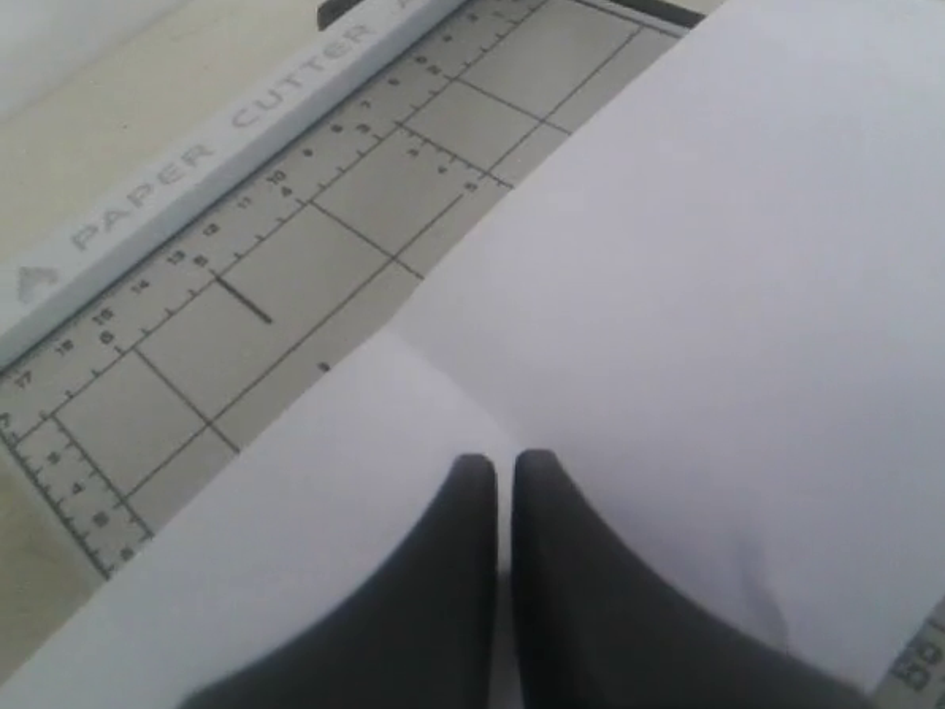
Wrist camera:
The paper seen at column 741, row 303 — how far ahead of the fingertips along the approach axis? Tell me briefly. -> Estimated 34 millimetres.
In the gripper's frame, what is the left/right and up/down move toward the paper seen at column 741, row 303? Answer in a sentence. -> It's 47 millimetres to the right and 23 millimetres up.
